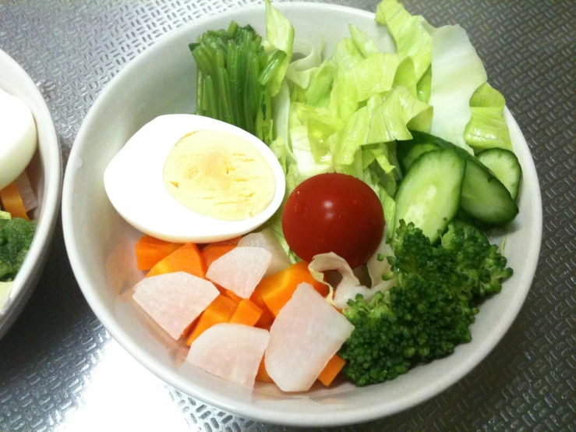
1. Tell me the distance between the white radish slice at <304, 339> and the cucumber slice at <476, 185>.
Measured point to point, the white radish slice at <304, 339> and the cucumber slice at <476, 185> are 0.069 m apart.
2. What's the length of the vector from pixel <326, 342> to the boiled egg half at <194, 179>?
Between pixel <326, 342> and the boiled egg half at <194, 179>, the distance is 0.070 m.
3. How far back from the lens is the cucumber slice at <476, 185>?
The cucumber slice at <476, 185> appears at a camera distance of 0.195 m.
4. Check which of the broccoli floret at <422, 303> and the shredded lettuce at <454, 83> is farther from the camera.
In terms of distance to the camera, between the broccoli floret at <422, 303> and the shredded lettuce at <454, 83> the larger belongs to the shredded lettuce.
